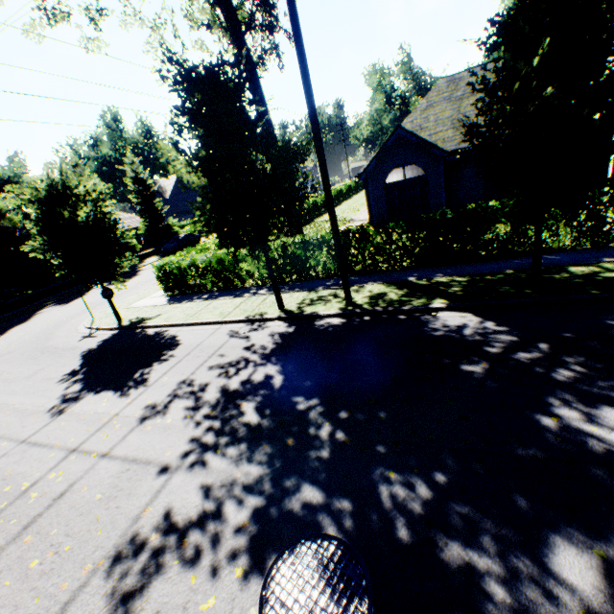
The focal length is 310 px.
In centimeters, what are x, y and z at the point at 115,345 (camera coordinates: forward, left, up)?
(1108, 691, -140)

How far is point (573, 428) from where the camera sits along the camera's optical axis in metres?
4.09

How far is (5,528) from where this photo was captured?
15.5 feet

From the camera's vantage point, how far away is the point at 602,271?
300 inches

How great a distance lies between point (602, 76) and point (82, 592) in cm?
1012

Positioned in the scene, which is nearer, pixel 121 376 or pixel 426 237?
pixel 121 376

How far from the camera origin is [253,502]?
4.16 m

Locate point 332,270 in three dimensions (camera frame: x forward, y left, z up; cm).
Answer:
(1277, -106, 154)

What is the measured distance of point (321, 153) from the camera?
771 centimetres

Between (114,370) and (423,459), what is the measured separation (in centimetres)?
881

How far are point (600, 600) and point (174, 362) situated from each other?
8806mm

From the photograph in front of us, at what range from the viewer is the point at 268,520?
3887 millimetres

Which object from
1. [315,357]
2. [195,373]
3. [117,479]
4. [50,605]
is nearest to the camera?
[50,605]

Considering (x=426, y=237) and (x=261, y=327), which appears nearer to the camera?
(x=261, y=327)

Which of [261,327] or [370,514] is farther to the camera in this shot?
[261,327]

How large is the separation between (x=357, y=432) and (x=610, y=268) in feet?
26.0

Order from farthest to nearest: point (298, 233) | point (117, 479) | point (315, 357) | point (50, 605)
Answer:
point (298, 233) > point (315, 357) > point (117, 479) > point (50, 605)

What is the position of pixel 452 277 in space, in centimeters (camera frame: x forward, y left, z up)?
(940, -445, 90)

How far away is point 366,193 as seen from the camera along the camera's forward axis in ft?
65.6

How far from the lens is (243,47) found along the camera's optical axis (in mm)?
12016

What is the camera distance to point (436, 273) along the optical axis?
10000 millimetres

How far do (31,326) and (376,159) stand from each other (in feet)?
69.9

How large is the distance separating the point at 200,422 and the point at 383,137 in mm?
76575
